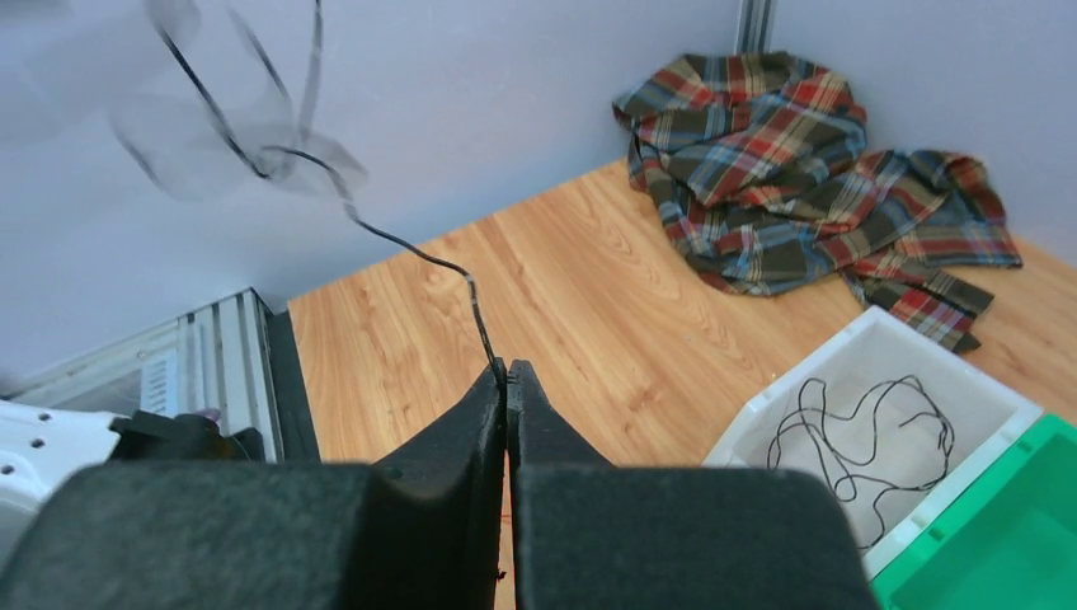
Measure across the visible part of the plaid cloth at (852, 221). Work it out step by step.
Actual size ≈ 45.3 cm
Edges: (621, 97), (991, 295)
Size in the image = √((991 − 621)² + (295 − 97)²) = 420 px
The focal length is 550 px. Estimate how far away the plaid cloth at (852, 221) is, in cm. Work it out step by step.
Depth = focal length × actual size ÷ size in the image = 550 × 45.3 ÷ 420 = 59.3 cm
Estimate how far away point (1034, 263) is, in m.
0.519
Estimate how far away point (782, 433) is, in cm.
43.5
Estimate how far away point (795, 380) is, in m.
0.393
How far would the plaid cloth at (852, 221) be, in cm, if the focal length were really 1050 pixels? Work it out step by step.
Depth = focal length × actual size ÷ size in the image = 1050 × 45.3 ÷ 420 = 113.2 cm
